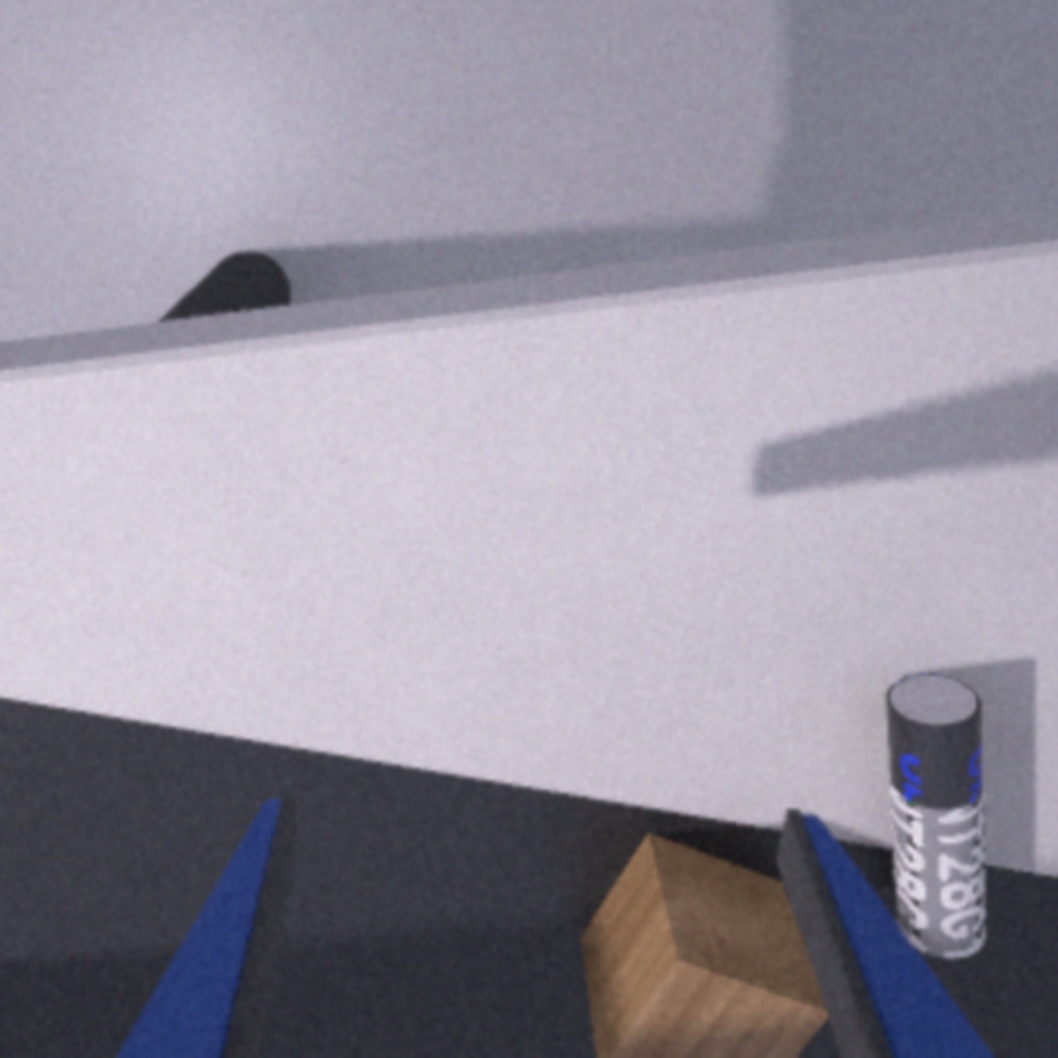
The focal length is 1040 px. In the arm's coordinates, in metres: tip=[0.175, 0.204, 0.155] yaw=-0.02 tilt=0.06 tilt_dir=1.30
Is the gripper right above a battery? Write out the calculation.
Battery: pixel (936, 813)
Going straight down, the gripper lands at: (511, 559)
Error right in the picture ≈ 0.090 m
Error up in the picture ≈ -0.050 m
Picture right, in the arm's axes = (cos(yaw), sin(yaw)) = (cos(-0.02), sin(-0.02)) = (1.000, -0.020)
Picture up, in the arm's axes = (-sin(yaw), cos(yaw)) = (0.020, 1.000)
Move = error right × picture right + error up × picture up = 0.090 × (1.000, -0.020) + (-0.050) × (0.020, 1.000) = (0.089, -0.052) m
Target = tip + move = (0.175, 0.204) + (0.089, -0.052) = (0.264, 0.152) m
Length of the move = √(0.089² + (-0.052)²) = 0.103 m
Lined up (within 0.02 m)? 0.103 ≥ 0.02, so no
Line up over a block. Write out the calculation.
Block: pixel (699, 961)
Going straight down, the gripper lands at: (511, 559)
Error right in the picture ≈ 0.039 m
Error up in the picture ≈ -0.074 m
Picture right, in the arm's axes = (cos(yaw), sin(yaw)) = (cos(-0.02), sin(-0.02)) = (1.000, -0.020)
Picture up, in the arm's axes = (-sin(yaw), cos(yaw)) = (0.020, 1.000)
Move = error right × picture right + error up × picture up = 0.039 × (1.000, -0.020) + (-0.074) × (0.020, 1.000) = (0.038, -0.075) m
Target = tip + move = (0.175, 0.204) + (0.038, -0.075) = (0.213, 0.129) m
Length of the move = √(0.038² + (-0.075)²) = 0.084 m
Lined up before moving (within 0.02 m)? 0.084 ≥ 0.02, so no
